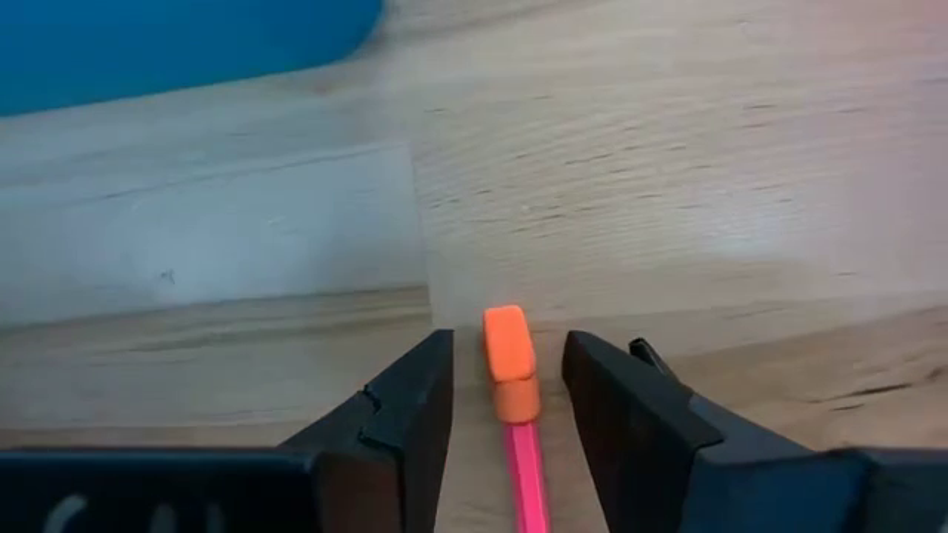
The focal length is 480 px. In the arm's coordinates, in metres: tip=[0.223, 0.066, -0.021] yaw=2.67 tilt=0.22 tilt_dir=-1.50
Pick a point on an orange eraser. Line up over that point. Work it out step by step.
Orange eraser: at (508, 345)
Going straight down, the gripper lands at: (521, 354)
Gap right in the picture ≈ -0.002 m
Gap up in the picture ≈ 0.004 m
Picture right, in the arm's axes = (cos(yaw), sin(yaw)) = (cos(2.67), sin(2.67)) = (-0.891, 0.454)
Picture up, in the arm's axes = (-sin(yaw), cos(yaw)) = (-0.454, -0.891)
Move = gap right × picture right + gap up × picture up = -0.002 × (-0.891, 0.454) + 0.004 × (-0.454, -0.891) = (0.000, -0.004) m
Goal = tip + move = (0.223, 0.066) + (0.000, -0.004) = (0.223, 0.062) m
Distance to move = √(0.000² + (-0.004)²) = 0.004 m
Lined up already (within 0.02 m)? 0.004 < 0.02, so yes
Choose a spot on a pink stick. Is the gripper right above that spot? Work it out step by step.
Pink stick: at (525, 459)
Going straight down, the gripper lands at: (521, 354)
Gap right in the picture ≈ 0.002 m
Gap up in the picture ≈ -0.021 m
Picture right, in the arm's axes = (cos(yaw), sin(yaw)) = (cos(2.67), sin(2.67)) = (-0.891, 0.454)
Picture up, in the arm's axes = (-sin(yaw), cos(yaw)) = (-0.454, -0.891)
Move = gap right × picture right + gap up × picture up = 0.002 × (-0.891, 0.454) + (-0.021) × (-0.454, -0.891) = (0.008, 0.020) m
Goal = tip + move = (0.223, 0.066) + (0.008, 0.020) = (0.231, 0.086) m
Distance to move = √(0.008² + 0.020²) = 0.022 m
Lined up (within 0.02 m)? 0.022 ≥ 0.02, so no
